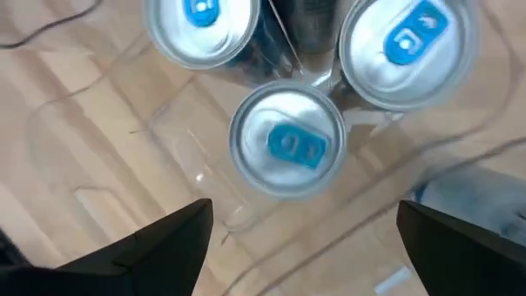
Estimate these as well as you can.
lateral correction for the blue-topped can at column 288, row 129: Left: 0.006m
viewer distance to the blue-topped can at column 288, row 129: 0.147m
fingertip-to-blue-tabbed soda can at column 220, row 36 distance: 0.079m
